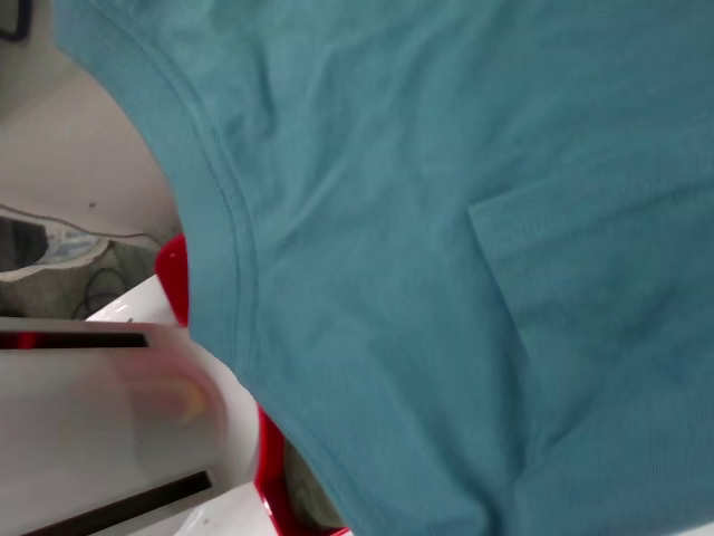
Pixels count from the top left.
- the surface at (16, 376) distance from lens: 0.479 metres
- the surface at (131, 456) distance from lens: 0.555 metres
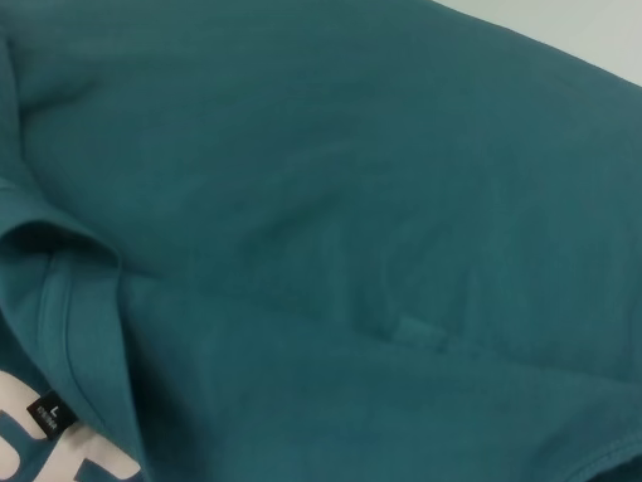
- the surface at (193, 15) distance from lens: 0.477 metres
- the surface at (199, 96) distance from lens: 0.430 metres
